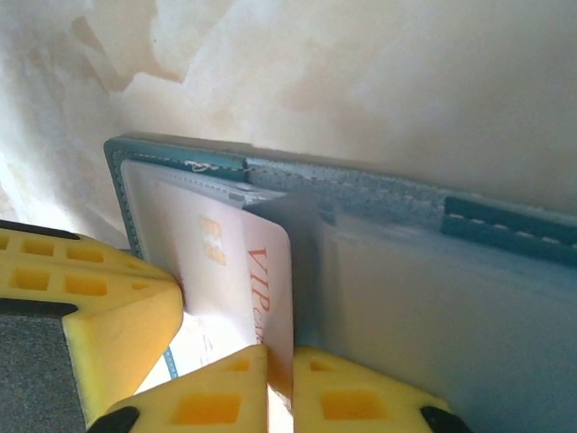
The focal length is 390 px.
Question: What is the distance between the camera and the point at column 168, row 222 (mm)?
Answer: The point at column 168, row 222 sits about 108 millimetres away.

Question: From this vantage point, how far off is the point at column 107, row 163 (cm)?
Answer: Around 12.8 centimetres.

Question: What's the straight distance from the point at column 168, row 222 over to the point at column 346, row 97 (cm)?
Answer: About 6.4 centimetres apart.

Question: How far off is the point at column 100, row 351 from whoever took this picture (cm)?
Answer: It's 8.7 centimetres away.

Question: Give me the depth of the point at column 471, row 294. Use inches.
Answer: The depth is 2.5 inches.

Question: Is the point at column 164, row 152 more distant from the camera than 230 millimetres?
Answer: no

